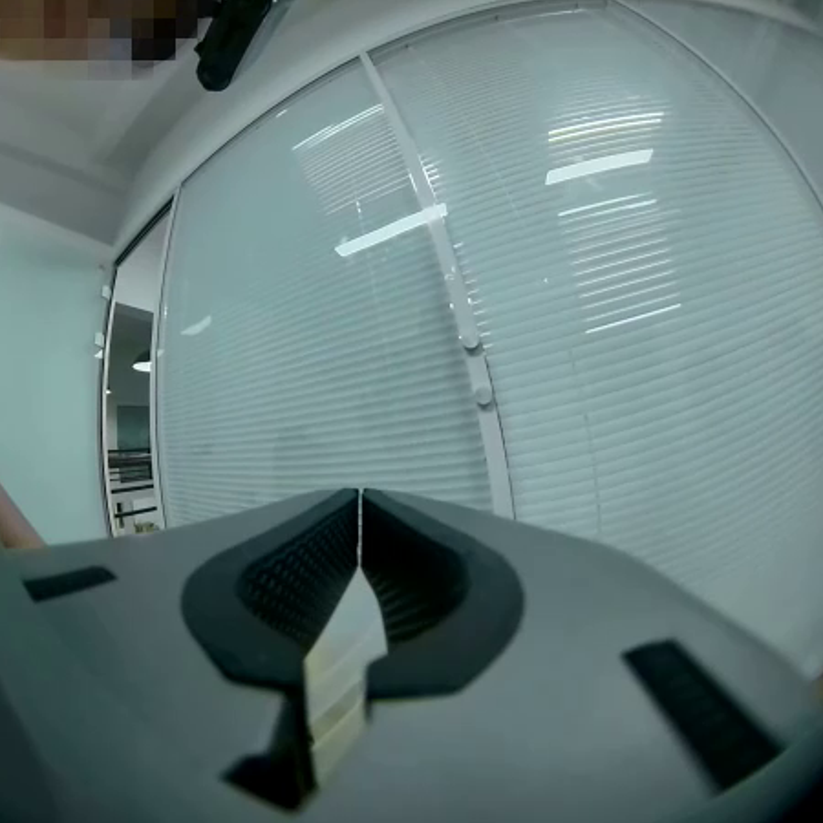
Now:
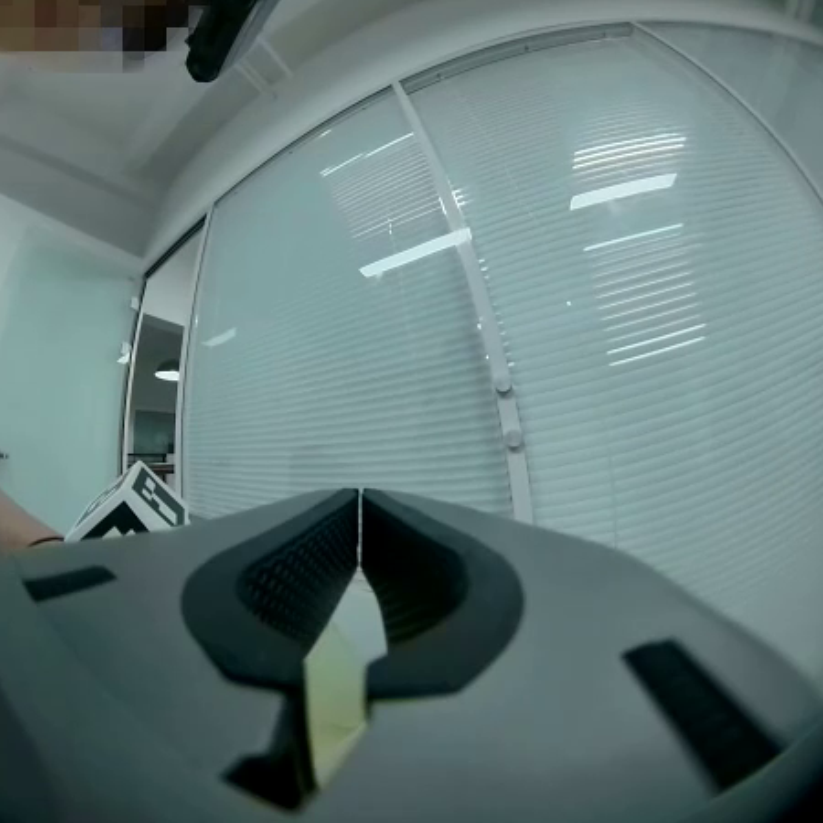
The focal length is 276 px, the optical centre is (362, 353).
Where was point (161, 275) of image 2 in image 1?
[131, 261]
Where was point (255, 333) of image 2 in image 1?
[226, 317]
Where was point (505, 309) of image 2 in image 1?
[478, 282]
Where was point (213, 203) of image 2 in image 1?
[180, 185]
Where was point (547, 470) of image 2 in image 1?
[524, 444]
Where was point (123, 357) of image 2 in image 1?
[99, 350]
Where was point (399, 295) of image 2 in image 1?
[370, 271]
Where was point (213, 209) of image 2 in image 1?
[180, 190]
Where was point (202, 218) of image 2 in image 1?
[169, 200]
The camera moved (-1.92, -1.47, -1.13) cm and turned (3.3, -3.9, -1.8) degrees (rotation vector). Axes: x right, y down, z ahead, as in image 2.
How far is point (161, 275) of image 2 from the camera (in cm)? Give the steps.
In image 1: (131, 261)
Lens distortion: too large to triangulate
Estimated depth: about 139.0 cm
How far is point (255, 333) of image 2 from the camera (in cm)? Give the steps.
In image 1: (226, 317)
Lens distortion: too large to triangulate
Estimated depth: about 79.8 cm
